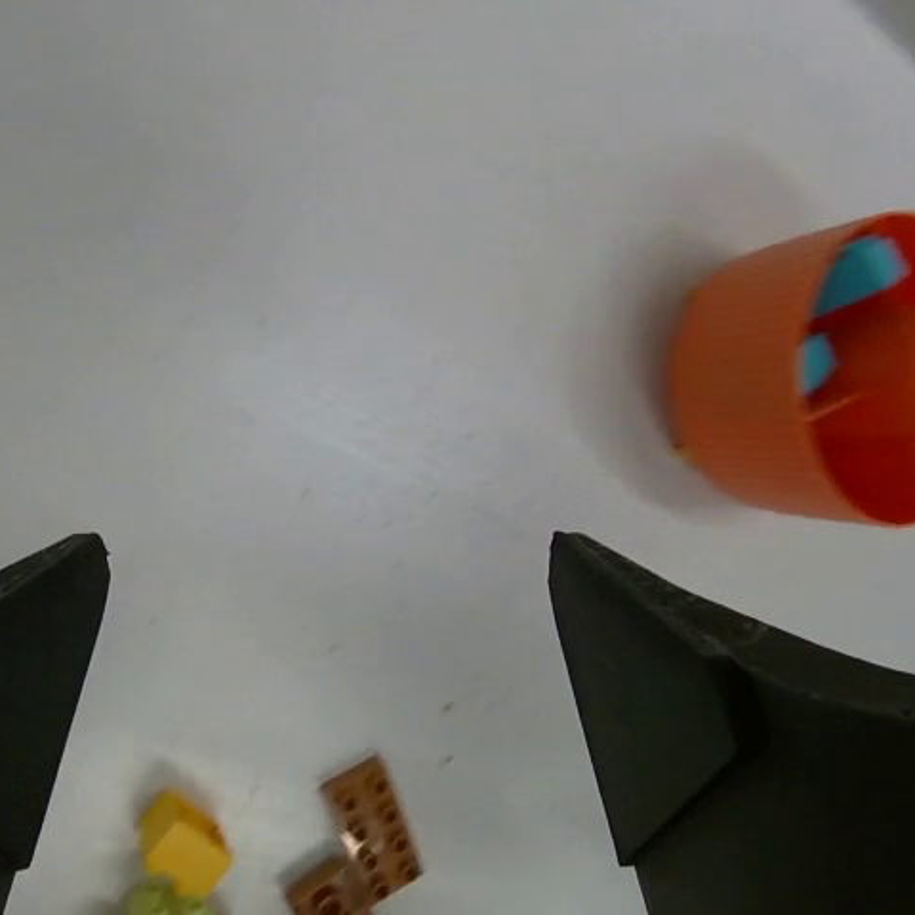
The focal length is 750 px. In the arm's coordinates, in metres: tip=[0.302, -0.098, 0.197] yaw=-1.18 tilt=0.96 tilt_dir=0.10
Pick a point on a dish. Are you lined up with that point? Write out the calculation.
Dish: pixel (776, 382)
Spot straight below the gripper: (179, 512)
Offset right in the picture: about 0.251 m
Offset up in the picture: about 0.055 m
Picture right, in the arm's axes = (cos(yaw), sin(yaw)) = (cos(-1.18), sin(-1.18)) = (0.381, -0.925)
Picture up, in the arm's axes = (-sin(yaw), cos(yaw)) = (0.925, 0.381)
Move = offset right * picture right + offset up * picture up = 0.251 * (0.381, -0.925) + 0.055 * (0.925, 0.381) = (0.147, -0.211) m
Goal = tip + move = (0.302, -0.098) + (0.147, -0.211) = (0.449, -0.309) m
Length of the move = sqrt(0.147^2 + (-0.211)^2) = 0.257 m
Lined up (within 0.02 m)? 0.257 >= 0.02, so no
